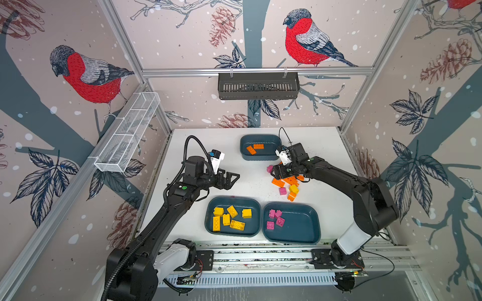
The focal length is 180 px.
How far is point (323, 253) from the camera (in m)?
0.75
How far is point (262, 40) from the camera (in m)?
0.89
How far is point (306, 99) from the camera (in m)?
1.13
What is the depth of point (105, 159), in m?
0.69
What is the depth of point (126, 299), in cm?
38.9
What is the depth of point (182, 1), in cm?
76.6
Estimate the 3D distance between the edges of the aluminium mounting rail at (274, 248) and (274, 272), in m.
0.08
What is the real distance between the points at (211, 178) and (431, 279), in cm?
92.7
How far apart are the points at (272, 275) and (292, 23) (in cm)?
107.9
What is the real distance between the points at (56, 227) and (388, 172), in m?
1.26
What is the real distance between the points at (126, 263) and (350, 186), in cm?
57.2
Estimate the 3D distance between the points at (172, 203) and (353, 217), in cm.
52.0
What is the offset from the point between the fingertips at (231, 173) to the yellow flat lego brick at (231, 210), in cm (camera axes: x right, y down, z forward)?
-0.8, 18.8, 7.8
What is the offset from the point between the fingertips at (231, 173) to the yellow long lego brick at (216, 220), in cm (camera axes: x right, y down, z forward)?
-7.5, 22.6, 5.4
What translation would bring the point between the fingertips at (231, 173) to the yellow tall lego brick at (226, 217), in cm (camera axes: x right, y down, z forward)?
-2.6, 20.8, 3.8
